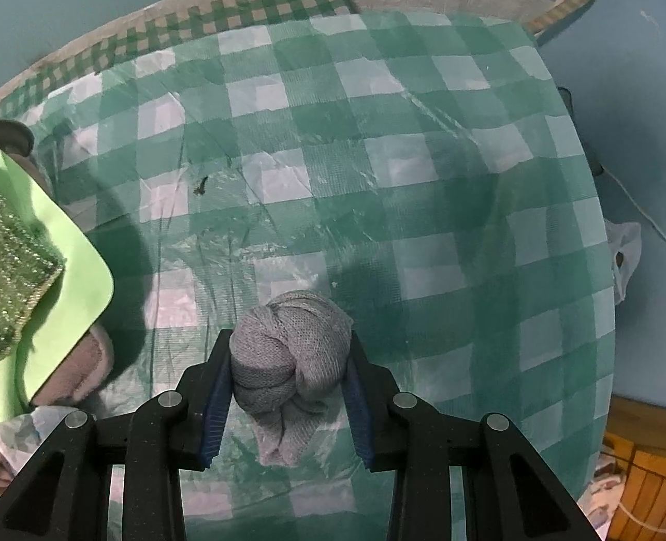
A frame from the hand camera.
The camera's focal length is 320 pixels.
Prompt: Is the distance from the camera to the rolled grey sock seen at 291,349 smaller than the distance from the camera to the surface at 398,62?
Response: yep

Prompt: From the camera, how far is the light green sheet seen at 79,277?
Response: ~12.2 cm

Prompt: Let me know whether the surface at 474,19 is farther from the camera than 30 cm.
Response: nope

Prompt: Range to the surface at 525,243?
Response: ~16.1 cm

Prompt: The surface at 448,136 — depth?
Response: ~16.7 cm

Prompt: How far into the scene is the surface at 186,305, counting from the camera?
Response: ~15.2 cm

